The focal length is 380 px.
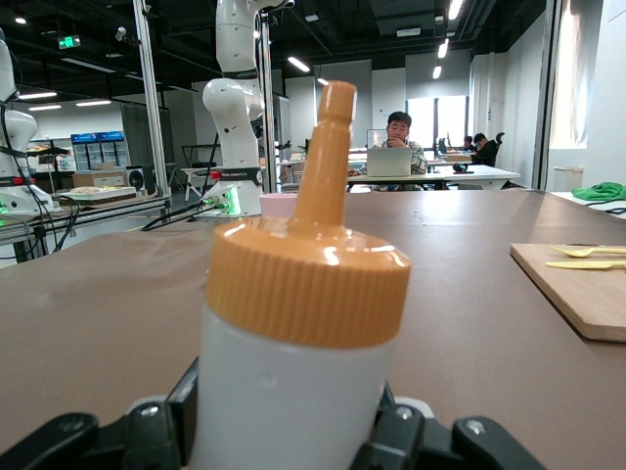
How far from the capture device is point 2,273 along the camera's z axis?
2.144 ft

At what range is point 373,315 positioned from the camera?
89mm

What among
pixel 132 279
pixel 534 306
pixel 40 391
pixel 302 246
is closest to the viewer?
pixel 302 246

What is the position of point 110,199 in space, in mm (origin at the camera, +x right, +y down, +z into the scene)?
(-975, -177, 1785)

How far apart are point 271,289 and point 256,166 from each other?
1070 millimetres

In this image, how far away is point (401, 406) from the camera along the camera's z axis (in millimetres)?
116

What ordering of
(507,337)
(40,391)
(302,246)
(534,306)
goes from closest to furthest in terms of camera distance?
1. (302,246)
2. (40,391)
3. (507,337)
4. (534,306)

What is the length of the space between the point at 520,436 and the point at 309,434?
0.715 ft

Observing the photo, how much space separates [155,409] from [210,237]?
79.2 cm

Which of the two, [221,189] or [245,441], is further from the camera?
[221,189]

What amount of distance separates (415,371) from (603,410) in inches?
5.11

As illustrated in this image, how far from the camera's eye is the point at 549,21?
135.9 centimetres

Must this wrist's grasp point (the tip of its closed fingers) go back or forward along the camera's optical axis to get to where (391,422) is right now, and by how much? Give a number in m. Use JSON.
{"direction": "back", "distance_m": 0.055}

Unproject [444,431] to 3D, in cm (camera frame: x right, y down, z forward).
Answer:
(3.8, 5.8, 11.2)

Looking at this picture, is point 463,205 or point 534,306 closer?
point 534,306

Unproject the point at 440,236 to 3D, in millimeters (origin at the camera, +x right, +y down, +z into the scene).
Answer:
(269, 0, 813)

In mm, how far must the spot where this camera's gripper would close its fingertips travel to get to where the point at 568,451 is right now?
192

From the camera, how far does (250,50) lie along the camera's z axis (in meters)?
1.052

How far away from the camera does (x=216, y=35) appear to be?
103.7 centimetres

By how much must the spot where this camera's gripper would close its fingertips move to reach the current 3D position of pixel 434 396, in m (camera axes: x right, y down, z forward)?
(0.101, 0.061, 0.121)

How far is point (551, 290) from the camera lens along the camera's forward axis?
44.8 centimetres

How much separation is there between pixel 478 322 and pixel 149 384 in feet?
1.080

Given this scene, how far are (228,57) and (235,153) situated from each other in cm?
26.1

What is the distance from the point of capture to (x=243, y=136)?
108.9cm

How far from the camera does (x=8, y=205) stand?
1394 millimetres

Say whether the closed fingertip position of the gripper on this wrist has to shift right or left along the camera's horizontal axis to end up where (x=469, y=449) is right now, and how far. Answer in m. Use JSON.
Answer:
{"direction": "right", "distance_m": 0.051}

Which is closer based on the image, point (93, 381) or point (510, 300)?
point (93, 381)
